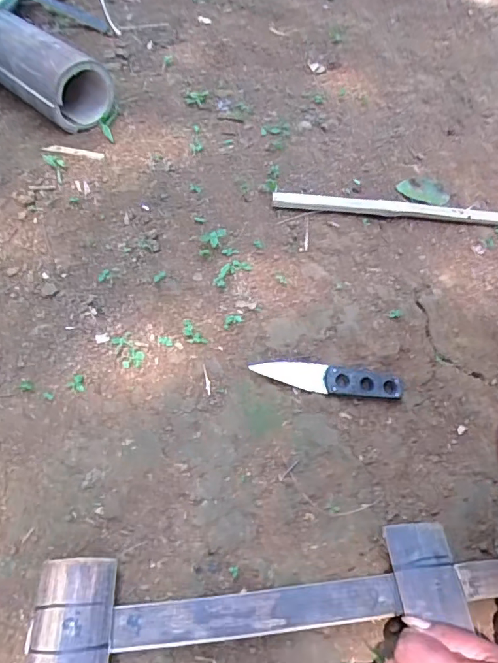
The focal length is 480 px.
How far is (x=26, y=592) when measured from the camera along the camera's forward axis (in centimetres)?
36.4

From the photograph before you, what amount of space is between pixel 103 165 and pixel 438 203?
0.481m

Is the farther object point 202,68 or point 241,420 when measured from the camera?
point 202,68

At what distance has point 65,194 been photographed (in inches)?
24.81

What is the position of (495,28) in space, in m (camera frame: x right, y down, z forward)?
(0.618, -0.763, 1.185)

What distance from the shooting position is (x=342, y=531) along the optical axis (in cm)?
42.3

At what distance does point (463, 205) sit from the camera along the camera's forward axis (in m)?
0.691

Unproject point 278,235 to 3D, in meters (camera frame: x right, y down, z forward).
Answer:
(0.038, -0.125, 0.613)

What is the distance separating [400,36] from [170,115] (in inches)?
26.55

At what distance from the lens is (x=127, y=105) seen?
774 mm

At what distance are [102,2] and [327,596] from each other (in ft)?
4.058

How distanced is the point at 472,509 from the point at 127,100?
765 mm

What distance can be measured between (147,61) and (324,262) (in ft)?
1.973

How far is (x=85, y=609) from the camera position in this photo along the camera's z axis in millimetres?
343

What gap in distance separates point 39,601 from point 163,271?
34.6cm

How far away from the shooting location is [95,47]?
2.978 feet

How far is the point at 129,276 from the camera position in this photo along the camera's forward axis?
1.849 feet

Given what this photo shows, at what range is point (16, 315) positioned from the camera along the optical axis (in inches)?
20.90

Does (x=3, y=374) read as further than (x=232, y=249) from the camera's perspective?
No

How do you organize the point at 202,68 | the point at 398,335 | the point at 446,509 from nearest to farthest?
the point at 446,509, the point at 398,335, the point at 202,68

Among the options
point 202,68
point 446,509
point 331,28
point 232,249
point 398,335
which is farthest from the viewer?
point 331,28

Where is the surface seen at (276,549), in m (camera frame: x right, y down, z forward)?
(0.023, 0.183, 0.405)

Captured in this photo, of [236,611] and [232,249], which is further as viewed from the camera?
[232,249]
